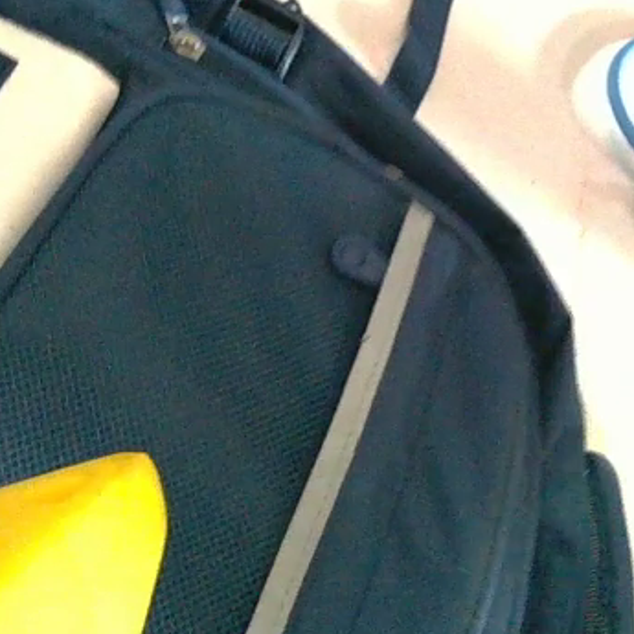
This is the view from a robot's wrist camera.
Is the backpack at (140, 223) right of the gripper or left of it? left
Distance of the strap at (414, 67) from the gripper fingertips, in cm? about 33 centimeters
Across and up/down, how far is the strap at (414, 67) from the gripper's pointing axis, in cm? left: 1 centimeter; down: 3 centimeters
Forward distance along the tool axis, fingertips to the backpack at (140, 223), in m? about 0.14 meters
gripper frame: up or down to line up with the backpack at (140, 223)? down
